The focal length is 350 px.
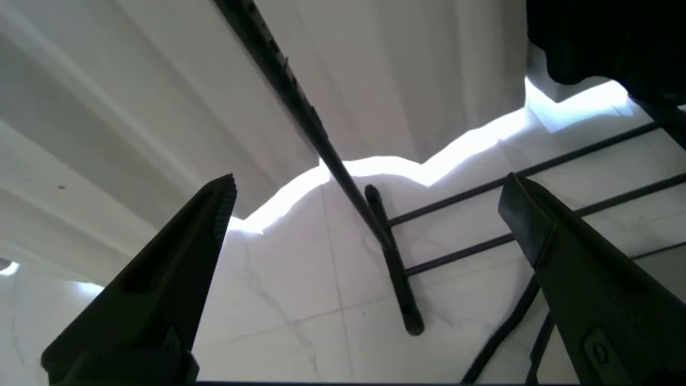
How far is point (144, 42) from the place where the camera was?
64.1 centimetres

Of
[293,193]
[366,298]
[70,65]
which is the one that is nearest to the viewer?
[70,65]

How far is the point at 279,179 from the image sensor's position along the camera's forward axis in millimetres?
1019

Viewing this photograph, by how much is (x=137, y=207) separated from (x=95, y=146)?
0.206 m

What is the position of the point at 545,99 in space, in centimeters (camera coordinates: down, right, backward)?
(-25.7, 53.8, -91.3)

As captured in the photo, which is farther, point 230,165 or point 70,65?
point 230,165

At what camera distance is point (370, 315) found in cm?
80.0

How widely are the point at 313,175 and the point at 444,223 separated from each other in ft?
1.338

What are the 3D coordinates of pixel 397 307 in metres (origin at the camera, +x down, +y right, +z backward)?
(0.251, 0.127, -0.790)

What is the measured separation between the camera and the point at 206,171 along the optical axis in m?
0.884

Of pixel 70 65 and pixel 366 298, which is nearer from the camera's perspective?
pixel 70 65

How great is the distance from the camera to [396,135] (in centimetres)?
91.6

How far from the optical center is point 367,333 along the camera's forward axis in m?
0.783

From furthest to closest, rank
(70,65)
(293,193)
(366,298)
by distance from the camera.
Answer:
(293,193), (366,298), (70,65)

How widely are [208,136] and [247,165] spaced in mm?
139

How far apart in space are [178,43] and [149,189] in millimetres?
398

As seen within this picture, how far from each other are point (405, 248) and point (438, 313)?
17.1cm

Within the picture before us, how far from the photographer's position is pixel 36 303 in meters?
1.161

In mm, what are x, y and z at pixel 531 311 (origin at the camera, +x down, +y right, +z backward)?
(234, 386, -705)

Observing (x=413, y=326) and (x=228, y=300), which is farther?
(x=228, y=300)

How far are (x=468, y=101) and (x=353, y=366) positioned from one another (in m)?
0.692

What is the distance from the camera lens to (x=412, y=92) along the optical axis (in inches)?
32.26

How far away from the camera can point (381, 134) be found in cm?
92.5
